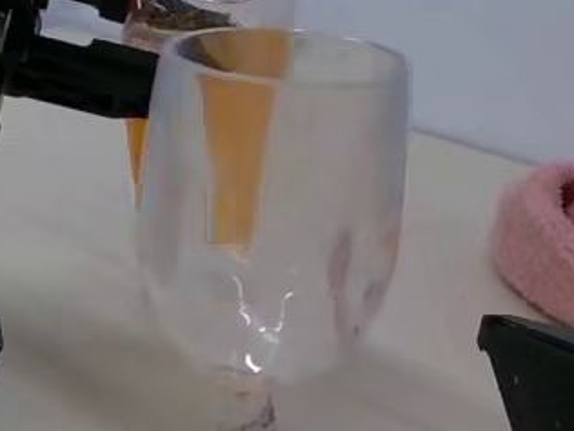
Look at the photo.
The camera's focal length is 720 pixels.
Question: Who's farther from the camera here, pixel 266,420 or pixel 340,319? Answer in a sentence.
Answer: When pixel 266,420 and pixel 340,319 are compared by camera distance, the farther is pixel 266,420.

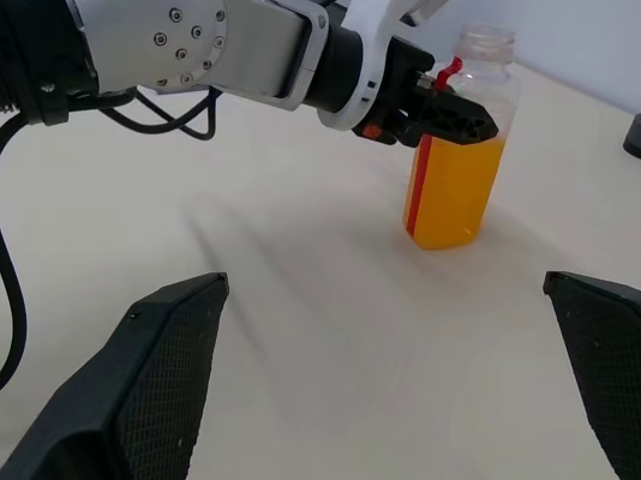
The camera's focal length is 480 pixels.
Question: Who's farther from the camera here, pixel 515,90 or pixel 203,283? Answer in a sentence.
Answer: When pixel 515,90 and pixel 203,283 are compared by camera distance, the farther is pixel 515,90.

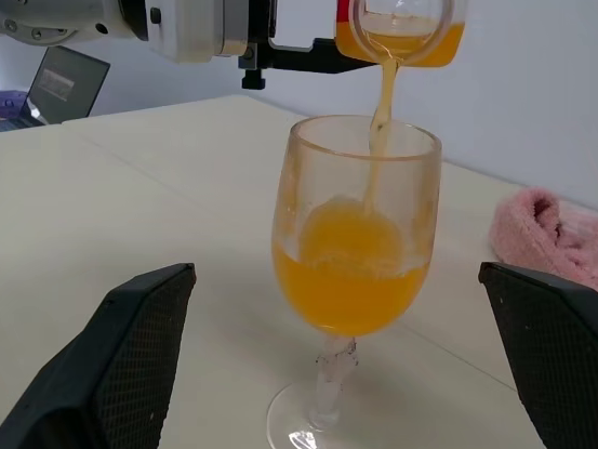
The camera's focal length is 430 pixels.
Question: Who's farther from the camera here, pixel 503,286 or pixel 265,418? Answer in a sentence.
Answer: When pixel 503,286 and pixel 265,418 are compared by camera distance, the farther is pixel 265,418.

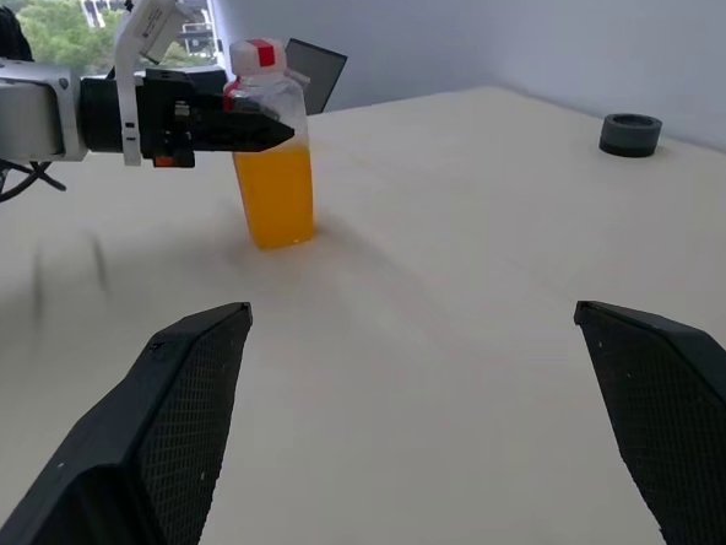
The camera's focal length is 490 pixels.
Question: Who's farther from the camera here, the orange drink at 276,194 or pixel 399,343? Answer in a sentence.
Answer: When the orange drink at 276,194 and pixel 399,343 are compared by camera distance, the farther is the orange drink at 276,194.

